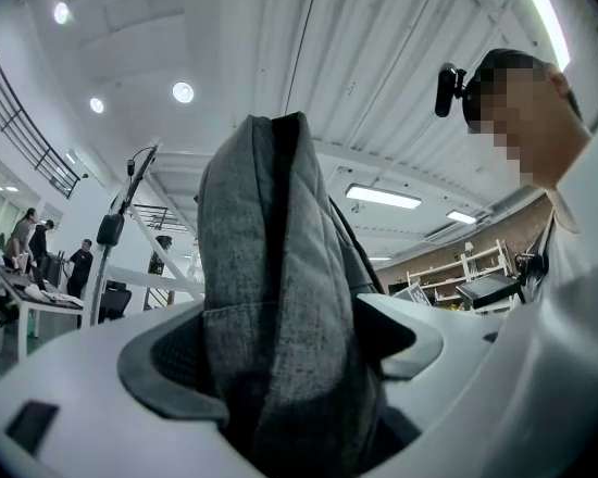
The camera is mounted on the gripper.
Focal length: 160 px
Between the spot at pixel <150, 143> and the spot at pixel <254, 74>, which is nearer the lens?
Measured from the camera, the closer of the spot at pixel <254, 74> and the spot at pixel <150, 143> is the spot at pixel <150, 143>.
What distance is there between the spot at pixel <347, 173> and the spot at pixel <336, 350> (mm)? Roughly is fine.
The straight-line distance between the spot at pixel <347, 173> and the spot at pixel <336, 350> is 1913 millimetres.
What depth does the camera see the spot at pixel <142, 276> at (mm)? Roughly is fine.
The depth at the spot at pixel <142, 276> is 334 millimetres.
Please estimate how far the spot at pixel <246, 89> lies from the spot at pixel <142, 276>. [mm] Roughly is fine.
The distance of the spot at pixel <246, 89> from the spot at pixel <142, 276> is about 1347 millimetres.
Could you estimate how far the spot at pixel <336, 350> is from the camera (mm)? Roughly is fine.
The spot at pixel <336, 350> lies at roughly 76 millimetres from the camera.
